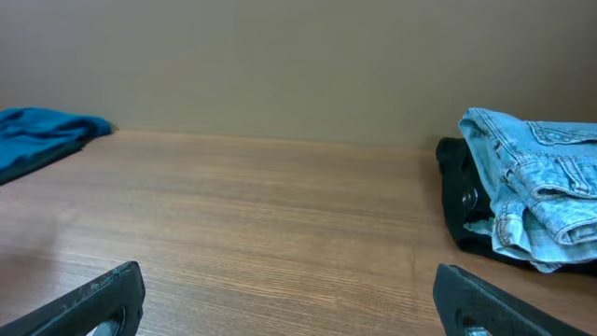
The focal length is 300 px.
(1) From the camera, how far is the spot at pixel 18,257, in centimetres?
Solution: ~34.9 centimetres
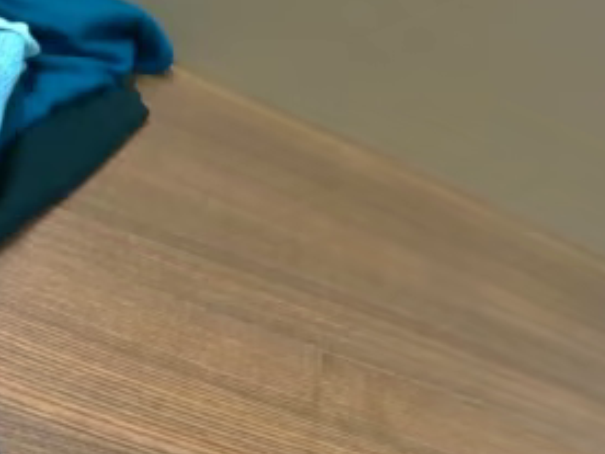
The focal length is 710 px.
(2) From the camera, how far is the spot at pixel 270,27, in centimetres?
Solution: ~57.4 centimetres
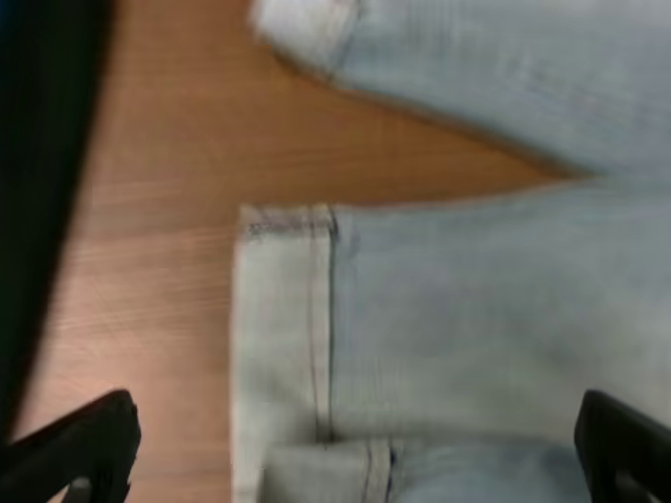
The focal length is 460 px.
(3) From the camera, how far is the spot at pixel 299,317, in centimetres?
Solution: ~17.5 centimetres
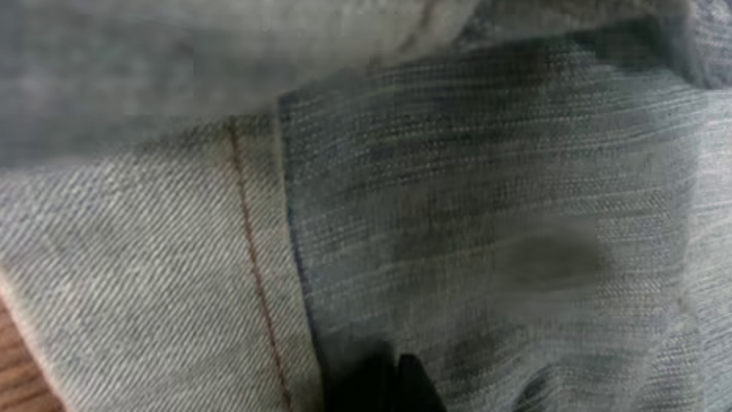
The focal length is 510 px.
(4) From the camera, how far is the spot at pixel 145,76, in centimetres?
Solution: ~6.8 centimetres
